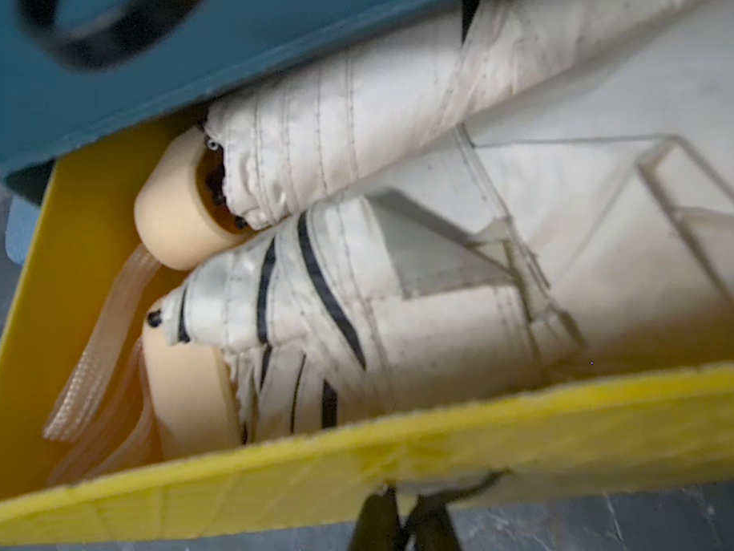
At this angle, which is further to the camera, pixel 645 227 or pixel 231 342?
pixel 231 342

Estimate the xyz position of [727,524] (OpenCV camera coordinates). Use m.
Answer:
(0.110, 0.069, 0.163)

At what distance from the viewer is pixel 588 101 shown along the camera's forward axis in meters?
0.082

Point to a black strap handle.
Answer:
(105, 41)

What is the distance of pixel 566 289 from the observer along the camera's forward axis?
0.083 meters

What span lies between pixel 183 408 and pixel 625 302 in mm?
94

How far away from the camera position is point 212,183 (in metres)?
0.149

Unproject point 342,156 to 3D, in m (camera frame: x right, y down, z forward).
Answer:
(-0.005, -0.025, 0.120)

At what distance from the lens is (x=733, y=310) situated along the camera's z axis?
7.5 centimetres

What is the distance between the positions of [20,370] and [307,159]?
0.254ft

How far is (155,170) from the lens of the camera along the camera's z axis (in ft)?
0.510

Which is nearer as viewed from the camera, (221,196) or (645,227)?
(645,227)

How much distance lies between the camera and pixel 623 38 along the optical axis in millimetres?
86

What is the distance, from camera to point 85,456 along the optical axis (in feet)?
0.447

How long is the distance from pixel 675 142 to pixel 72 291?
0.455ft

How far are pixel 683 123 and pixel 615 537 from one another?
0.475ft

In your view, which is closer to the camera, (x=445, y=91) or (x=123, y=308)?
(x=445, y=91)

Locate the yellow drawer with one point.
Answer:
(589,428)

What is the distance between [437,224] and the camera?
0.092 meters
